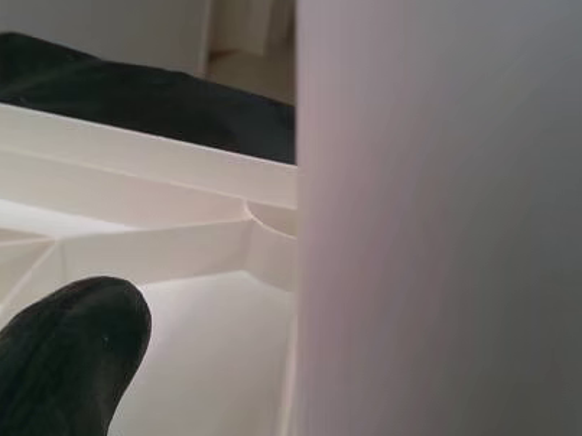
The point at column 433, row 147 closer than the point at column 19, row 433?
no
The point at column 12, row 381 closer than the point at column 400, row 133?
yes
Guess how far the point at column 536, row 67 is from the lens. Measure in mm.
I'd estimate 76 millimetres.
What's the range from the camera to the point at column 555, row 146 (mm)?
It's 77 millimetres away.
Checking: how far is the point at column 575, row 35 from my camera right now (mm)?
It's 73 millimetres away.
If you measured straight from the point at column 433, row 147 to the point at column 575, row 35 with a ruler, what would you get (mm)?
The distance is about 24 millimetres.
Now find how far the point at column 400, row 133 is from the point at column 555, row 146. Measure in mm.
The distance is about 23 millimetres.
